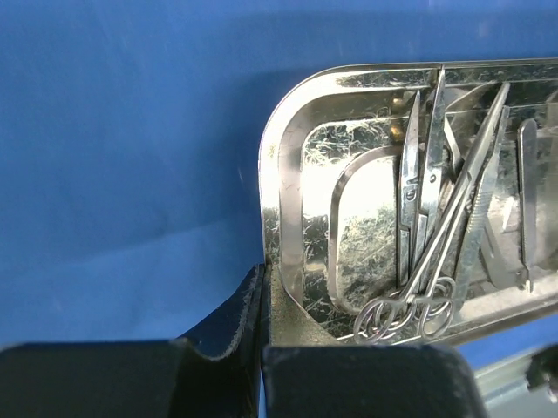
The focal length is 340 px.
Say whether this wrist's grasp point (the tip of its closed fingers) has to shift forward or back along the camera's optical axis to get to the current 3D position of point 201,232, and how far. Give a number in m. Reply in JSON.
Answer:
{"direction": "forward", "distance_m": 0.042}

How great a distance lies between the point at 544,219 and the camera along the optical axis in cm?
21.4

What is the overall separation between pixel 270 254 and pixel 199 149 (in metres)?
0.065

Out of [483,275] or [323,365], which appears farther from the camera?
[483,275]

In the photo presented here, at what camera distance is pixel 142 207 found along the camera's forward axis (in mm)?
174

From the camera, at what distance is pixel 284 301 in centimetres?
9.9

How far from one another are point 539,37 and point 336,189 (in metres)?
0.160

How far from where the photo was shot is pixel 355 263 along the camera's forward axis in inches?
7.24

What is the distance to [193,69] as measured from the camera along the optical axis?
151mm

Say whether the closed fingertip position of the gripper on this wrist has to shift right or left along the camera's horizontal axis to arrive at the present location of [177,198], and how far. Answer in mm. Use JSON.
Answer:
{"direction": "left", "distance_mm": 48}

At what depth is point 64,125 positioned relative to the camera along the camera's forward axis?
0.479ft

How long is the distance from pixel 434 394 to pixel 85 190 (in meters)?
0.172

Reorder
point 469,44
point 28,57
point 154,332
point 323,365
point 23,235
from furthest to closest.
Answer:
point 154,332
point 469,44
point 23,235
point 28,57
point 323,365

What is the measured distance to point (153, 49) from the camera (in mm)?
143

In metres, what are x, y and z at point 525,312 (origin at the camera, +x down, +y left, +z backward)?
(0.068, -0.162, -0.227)

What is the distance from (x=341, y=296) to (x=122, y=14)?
17.0cm

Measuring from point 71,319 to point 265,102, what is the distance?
16.2 centimetres

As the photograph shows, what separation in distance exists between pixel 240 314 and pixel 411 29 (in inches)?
6.53

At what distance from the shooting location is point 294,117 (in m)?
0.131

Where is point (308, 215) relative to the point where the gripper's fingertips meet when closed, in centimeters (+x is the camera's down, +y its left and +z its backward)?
(-2.3, -1.9, -1.6)

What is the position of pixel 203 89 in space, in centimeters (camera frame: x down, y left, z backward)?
(-5.6, 3.7, -15.6)

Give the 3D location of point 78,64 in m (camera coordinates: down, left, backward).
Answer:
(-0.060, 0.085, -0.138)

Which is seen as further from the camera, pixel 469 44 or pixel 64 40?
pixel 469 44

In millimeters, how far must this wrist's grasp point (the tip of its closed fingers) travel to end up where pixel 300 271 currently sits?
32

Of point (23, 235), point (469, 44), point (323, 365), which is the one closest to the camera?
point (323, 365)

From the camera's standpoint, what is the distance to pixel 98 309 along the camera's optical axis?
0.635ft

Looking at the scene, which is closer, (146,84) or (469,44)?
(146,84)
